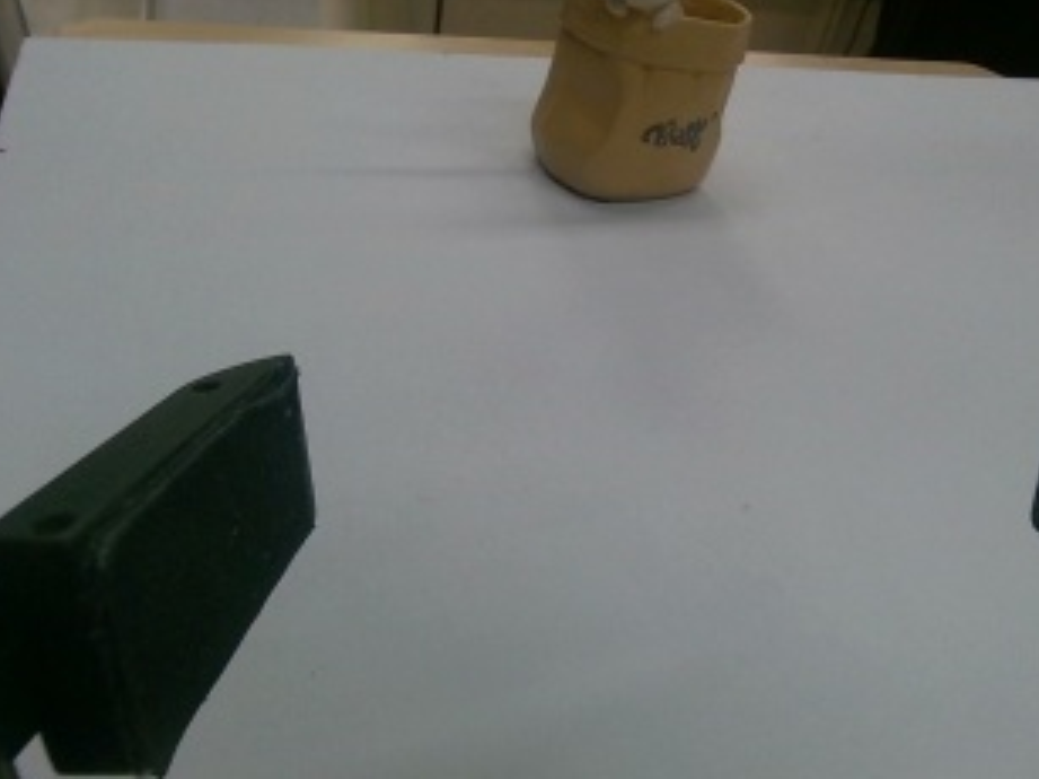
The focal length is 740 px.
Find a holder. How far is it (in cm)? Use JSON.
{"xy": [641, 93], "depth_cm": 28.7}
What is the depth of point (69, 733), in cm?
5.8
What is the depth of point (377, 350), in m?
0.22
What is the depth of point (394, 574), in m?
0.16
